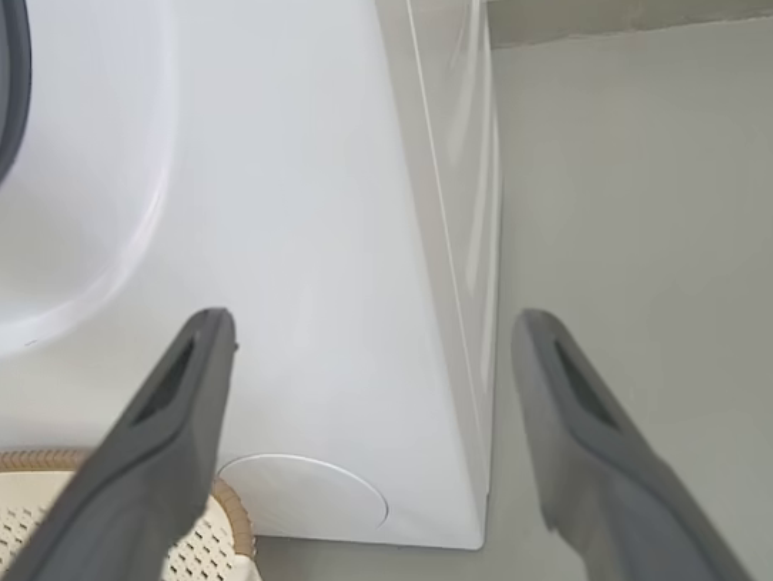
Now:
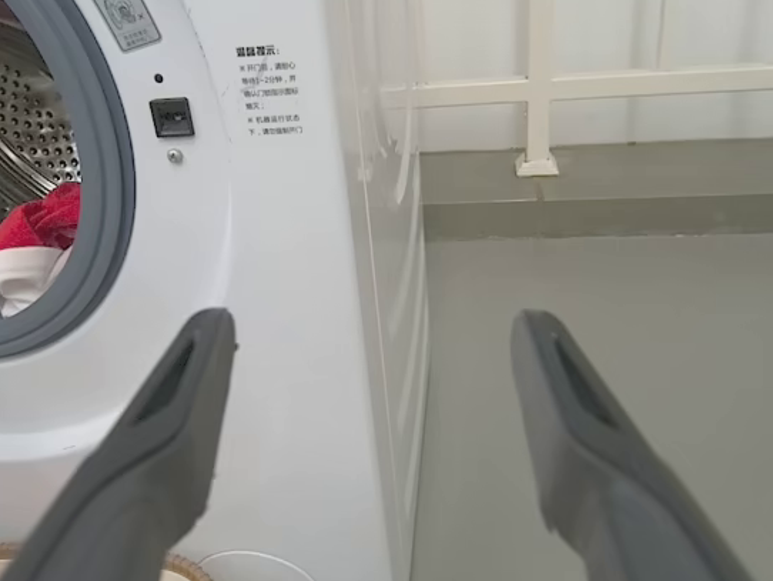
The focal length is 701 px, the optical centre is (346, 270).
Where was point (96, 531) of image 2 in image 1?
on the gripper
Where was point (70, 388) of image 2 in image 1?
[20, 267]
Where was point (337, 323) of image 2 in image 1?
[361, 139]
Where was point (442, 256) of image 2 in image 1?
[511, 64]
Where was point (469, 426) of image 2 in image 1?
[555, 268]
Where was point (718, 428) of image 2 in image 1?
out of view
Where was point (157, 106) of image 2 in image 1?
out of view
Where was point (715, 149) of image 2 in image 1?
out of view
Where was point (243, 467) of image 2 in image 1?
[256, 356]
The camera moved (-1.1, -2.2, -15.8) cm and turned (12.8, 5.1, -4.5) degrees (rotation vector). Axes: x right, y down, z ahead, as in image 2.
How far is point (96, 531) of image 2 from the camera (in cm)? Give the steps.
Match in image 1: it moves with the camera, so can't triangulate
Depth: about 7.0 cm
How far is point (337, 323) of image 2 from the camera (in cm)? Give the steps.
Match in image 1: (361, 139)
Lens distortion: small
Without the rotation = (361, 139) rotated by (-12.8, -5.1, 4.5) degrees = (303, 296)
Parallax in x = 303 - 337 = -34 px
Pixels from centre = 303 - 346 = -43 px
Depth = (focal length * move right - pixels from centre * move ahead) / parallax = (701 * (-1.1) - (-43) * (-15.8)) / (-34) = (-771.1 - 679.4) / (-34) = -1450.5 / (-34) = 42.7 cm
